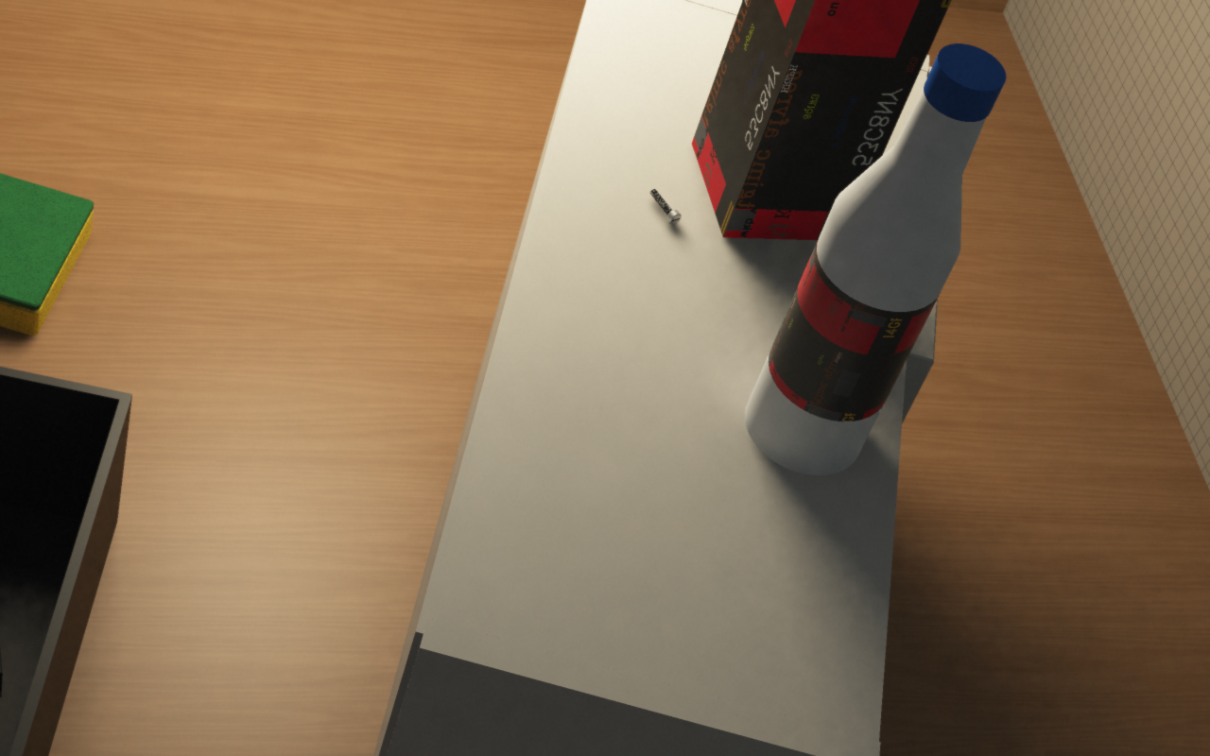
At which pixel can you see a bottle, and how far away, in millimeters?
(873, 277), 927 millimeters

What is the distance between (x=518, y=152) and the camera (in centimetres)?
163.6

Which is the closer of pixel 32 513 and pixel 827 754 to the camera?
pixel 827 754

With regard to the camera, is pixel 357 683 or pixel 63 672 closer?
pixel 63 672

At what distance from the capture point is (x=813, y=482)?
3.341ft

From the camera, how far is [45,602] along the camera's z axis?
1257 mm

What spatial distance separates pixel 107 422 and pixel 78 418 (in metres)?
0.017

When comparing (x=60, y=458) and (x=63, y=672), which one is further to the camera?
(x=60, y=458)

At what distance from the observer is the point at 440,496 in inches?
54.60

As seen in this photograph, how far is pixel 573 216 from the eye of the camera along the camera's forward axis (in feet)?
3.626

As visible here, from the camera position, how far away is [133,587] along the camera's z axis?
1.282 m

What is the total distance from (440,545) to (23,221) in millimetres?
604

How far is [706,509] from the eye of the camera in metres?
0.990

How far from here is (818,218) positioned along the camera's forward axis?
3.692 ft

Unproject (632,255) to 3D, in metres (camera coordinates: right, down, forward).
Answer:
(0.014, -0.063, 1.096)

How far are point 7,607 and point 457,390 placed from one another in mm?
348

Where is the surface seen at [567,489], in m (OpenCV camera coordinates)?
(-0.017, 0.052, 0.978)

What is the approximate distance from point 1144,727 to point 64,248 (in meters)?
0.783
